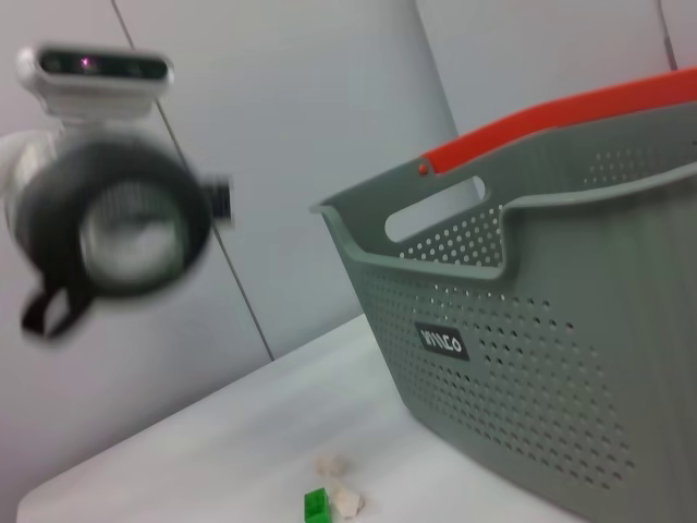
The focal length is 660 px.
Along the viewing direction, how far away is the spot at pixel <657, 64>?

about 0.534 m

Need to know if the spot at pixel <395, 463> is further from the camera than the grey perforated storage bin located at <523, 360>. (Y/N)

Y

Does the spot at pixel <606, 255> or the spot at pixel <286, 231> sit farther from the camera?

the spot at pixel <286, 231>

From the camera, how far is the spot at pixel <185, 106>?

about 0.771 m

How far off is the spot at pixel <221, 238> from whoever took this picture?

about 0.806 m

